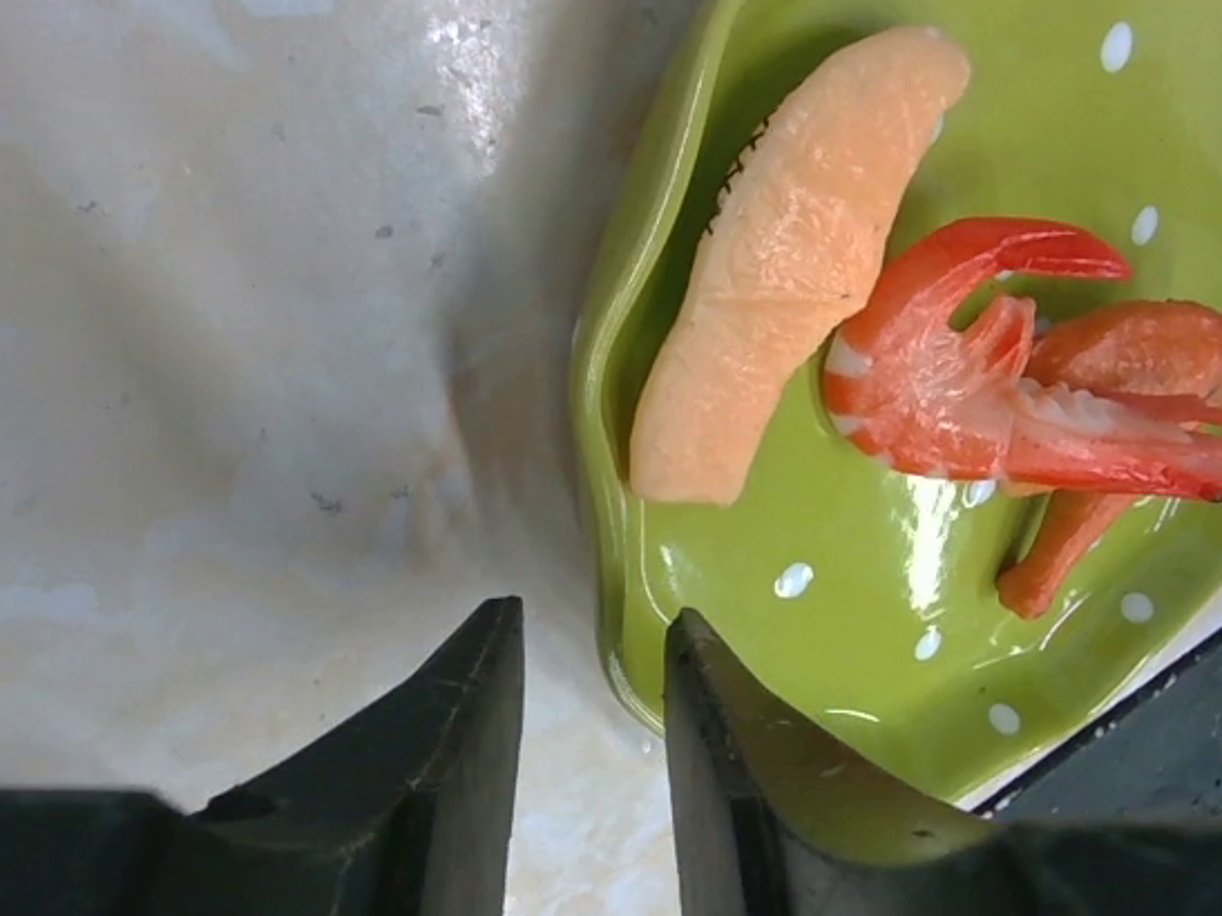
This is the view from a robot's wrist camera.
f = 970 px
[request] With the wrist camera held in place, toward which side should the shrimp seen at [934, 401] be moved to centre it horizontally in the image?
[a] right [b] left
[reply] [b]
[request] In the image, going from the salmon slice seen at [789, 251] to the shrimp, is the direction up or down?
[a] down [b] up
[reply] [a]
